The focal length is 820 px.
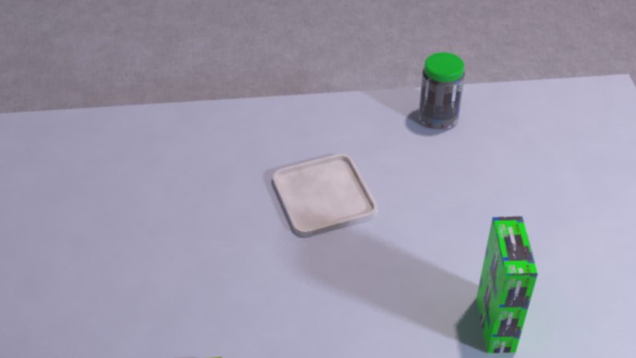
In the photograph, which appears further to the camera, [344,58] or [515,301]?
[344,58]

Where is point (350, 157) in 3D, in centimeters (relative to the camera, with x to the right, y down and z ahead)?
(5.1, -3.4, 128.5)

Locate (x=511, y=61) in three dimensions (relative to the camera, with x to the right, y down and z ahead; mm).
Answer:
(630, -381, 2663)

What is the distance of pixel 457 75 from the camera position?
126.8cm

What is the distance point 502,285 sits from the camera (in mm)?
948

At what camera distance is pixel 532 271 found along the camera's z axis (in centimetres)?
92.9

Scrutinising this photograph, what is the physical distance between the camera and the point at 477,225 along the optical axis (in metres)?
1.20

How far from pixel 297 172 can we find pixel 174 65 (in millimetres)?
1524

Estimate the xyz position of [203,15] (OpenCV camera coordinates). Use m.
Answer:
(-0.406, -0.577, 2.884)

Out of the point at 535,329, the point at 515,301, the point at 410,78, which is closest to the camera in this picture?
the point at 515,301

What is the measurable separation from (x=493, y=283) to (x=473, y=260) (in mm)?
155

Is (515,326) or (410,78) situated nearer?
(515,326)

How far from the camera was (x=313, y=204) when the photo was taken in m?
1.23

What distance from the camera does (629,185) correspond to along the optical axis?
1246 millimetres

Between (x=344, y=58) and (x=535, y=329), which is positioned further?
(x=344, y=58)

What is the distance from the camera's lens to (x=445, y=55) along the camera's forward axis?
1.30m

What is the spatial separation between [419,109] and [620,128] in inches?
12.89

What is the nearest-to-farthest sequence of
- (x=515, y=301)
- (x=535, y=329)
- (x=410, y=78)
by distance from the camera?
1. (x=515, y=301)
2. (x=535, y=329)
3. (x=410, y=78)

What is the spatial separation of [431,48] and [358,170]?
155.2 centimetres

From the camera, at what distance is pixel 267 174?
1277 millimetres

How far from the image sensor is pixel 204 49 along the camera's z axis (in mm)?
2743

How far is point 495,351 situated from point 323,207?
1.098 feet

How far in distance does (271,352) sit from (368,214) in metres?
0.27
